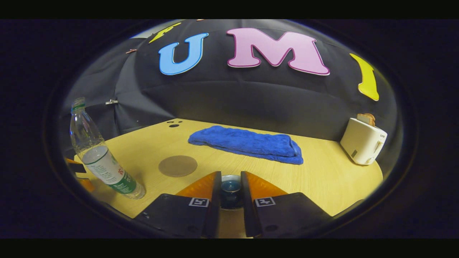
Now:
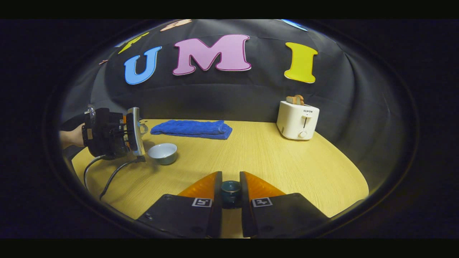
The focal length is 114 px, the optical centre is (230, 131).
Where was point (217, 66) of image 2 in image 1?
[290, 63]
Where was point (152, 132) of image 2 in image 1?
[191, 140]
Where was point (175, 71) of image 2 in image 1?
[231, 62]
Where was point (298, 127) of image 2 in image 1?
[371, 152]
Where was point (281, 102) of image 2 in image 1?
[352, 120]
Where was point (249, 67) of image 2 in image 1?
[327, 72]
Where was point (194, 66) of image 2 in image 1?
[259, 59]
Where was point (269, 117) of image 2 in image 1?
[334, 135]
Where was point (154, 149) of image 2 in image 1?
hidden
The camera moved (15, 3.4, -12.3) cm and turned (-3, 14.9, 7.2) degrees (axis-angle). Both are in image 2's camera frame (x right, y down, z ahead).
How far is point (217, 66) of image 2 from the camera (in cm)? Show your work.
In image 1: (290, 63)
Lens distortion: too large to triangulate
Estimated depth ≈ 44.4 cm
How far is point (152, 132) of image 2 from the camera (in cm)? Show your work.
In image 1: (191, 140)
Lens distortion: too large to triangulate
Estimated depth ≈ 45.7 cm
